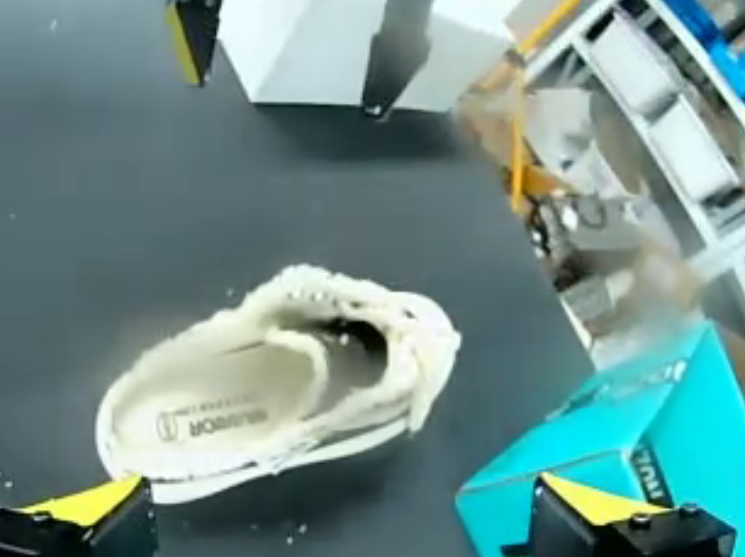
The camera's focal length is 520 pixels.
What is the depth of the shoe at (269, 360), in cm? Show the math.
Actual size ≈ 9.7 cm
Edge pixels: (250, 294), (299, 465)
Size in pixels = √((299 - 250)² + (465 - 294)²) = 178 px
Distance = focal length × actual size / size in pixels = 520 × 9.7 / 178 = 28.3 cm
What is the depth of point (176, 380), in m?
0.272
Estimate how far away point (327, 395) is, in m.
0.275
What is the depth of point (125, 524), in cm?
9.0
